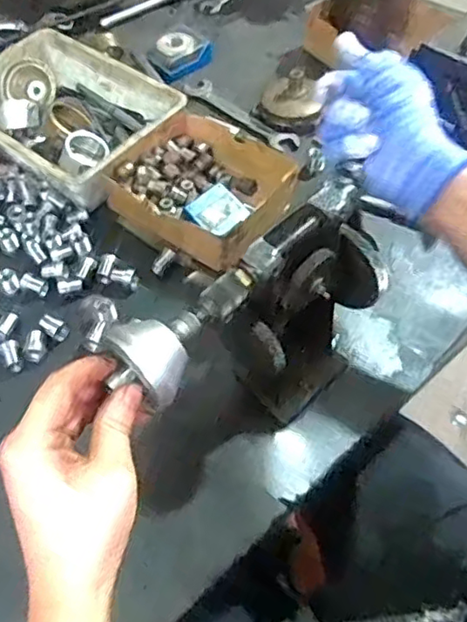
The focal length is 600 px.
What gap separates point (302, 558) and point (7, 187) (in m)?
0.493

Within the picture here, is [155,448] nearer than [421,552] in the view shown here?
Yes

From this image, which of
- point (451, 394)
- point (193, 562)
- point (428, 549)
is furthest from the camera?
point (451, 394)

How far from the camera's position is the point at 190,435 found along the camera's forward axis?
1.595 feet

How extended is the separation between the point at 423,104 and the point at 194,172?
0.268 m

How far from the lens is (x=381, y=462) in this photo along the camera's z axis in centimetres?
60.4

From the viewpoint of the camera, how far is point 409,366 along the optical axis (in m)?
0.542

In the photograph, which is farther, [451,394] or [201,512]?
[451,394]

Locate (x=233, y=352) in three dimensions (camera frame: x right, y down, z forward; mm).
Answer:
(-3, 34, 509)

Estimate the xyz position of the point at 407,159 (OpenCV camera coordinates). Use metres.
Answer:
(0.120, -0.109, 0.443)

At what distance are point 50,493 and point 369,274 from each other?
26.7 cm

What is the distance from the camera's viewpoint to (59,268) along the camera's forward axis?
0.570m

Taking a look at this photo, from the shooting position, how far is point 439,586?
541 millimetres

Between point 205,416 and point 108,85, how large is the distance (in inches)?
16.79

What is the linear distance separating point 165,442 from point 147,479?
0.032 metres

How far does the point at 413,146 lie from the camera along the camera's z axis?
440 mm

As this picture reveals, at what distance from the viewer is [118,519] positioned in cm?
28.7

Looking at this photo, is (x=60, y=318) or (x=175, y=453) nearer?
(x=175, y=453)

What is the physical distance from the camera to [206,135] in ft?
2.145

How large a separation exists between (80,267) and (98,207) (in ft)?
0.271

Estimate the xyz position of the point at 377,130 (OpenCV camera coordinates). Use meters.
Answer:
(0.101, -0.131, 0.445)

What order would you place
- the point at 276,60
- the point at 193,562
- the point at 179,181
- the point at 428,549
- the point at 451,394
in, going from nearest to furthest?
the point at 193,562 → the point at 428,549 → the point at 179,181 → the point at 276,60 → the point at 451,394

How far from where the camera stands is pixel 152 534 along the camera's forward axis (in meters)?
0.452
